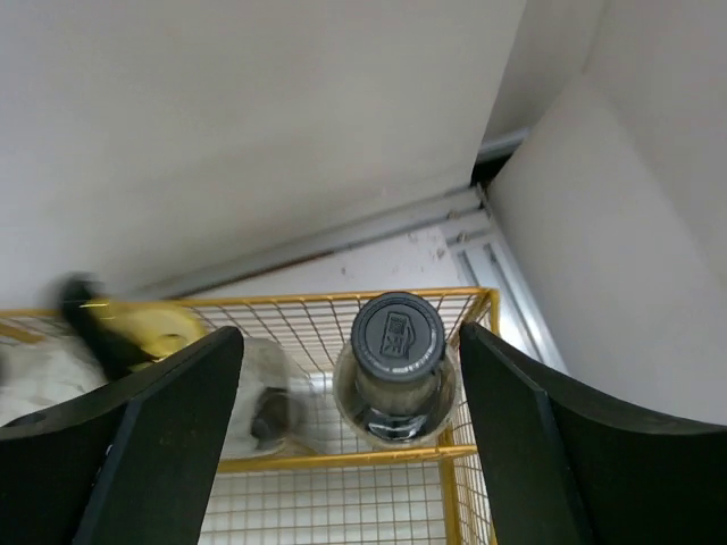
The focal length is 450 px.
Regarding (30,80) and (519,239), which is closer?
(30,80)

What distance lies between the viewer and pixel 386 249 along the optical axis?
1.543ft

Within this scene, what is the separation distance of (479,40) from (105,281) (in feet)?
1.289

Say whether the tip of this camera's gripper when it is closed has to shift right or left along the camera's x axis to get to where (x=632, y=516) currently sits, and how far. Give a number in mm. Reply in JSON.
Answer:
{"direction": "right", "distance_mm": 40}

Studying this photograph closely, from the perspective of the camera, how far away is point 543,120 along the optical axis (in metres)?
0.421

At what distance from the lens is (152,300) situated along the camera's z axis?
0.465 m

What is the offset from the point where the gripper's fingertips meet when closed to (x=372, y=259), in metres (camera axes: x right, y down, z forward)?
(0.012, -0.036, 0.317)

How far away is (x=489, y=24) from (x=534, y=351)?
11.67 inches

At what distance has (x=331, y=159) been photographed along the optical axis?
1.249 ft

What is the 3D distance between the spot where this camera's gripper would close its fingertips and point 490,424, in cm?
5.4

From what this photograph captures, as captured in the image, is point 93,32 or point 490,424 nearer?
point 490,424

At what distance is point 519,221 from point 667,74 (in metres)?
0.204

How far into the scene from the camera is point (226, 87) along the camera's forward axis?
28.2cm

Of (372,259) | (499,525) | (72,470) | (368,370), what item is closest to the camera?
(72,470)

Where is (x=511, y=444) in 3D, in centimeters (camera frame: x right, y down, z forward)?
(3.2, 3.7, 9.8)

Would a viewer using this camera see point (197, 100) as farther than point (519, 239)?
No

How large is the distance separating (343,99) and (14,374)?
255 mm

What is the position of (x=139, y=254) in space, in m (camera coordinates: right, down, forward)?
(-0.210, -0.019, 0.414)

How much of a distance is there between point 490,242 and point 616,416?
426mm

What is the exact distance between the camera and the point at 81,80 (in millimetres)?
247

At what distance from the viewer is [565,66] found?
37.6cm

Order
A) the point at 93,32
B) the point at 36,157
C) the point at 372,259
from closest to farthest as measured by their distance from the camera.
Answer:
1. the point at 93,32
2. the point at 36,157
3. the point at 372,259

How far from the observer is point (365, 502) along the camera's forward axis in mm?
382

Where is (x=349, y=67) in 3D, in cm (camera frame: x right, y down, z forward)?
(-1.1, -14.0, 30.0)

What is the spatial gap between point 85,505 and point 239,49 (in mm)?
258

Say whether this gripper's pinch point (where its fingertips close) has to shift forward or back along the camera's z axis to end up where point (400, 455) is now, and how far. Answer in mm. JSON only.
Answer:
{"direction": "forward", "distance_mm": 68}

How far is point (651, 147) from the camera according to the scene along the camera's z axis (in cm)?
32.6
